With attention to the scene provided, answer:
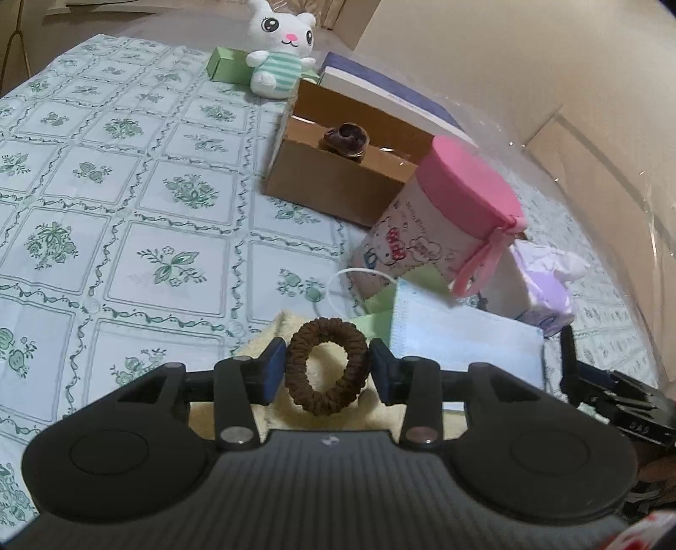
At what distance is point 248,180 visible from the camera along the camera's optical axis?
297mm

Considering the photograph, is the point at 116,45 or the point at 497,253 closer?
the point at 497,253

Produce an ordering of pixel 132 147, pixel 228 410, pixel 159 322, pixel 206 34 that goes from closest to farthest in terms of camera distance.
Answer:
pixel 228 410, pixel 159 322, pixel 132 147, pixel 206 34

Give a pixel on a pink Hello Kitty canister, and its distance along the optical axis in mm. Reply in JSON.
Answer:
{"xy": [440, 224], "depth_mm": 208}

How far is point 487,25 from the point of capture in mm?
1019

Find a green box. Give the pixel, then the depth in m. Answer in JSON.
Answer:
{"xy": [226, 64], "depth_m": 0.412}

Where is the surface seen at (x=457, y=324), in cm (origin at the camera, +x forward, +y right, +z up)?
(22.9, 9.8, -4.4)

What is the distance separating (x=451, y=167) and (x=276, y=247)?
150mm

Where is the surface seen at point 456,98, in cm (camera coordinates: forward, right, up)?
(134.7, 64.1, 86.4)

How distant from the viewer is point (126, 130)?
0.866ft

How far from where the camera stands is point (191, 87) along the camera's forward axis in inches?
14.91

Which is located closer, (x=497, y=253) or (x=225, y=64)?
(x=497, y=253)

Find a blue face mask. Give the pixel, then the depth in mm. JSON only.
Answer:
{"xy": [456, 343], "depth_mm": 218}

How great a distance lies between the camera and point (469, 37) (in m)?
1.081

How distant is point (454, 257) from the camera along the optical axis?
217 mm

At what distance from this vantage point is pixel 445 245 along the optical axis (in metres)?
0.214

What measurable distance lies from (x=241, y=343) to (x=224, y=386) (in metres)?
0.117

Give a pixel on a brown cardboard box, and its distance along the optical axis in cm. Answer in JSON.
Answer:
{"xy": [338, 186], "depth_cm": 28.7}

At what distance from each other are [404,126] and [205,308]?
40.2cm

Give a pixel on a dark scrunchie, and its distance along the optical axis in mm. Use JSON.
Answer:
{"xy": [347, 140], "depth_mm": 378}

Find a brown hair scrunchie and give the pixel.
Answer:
(325, 366)

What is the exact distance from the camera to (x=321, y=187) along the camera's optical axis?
28.7cm

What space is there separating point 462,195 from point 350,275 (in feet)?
0.408
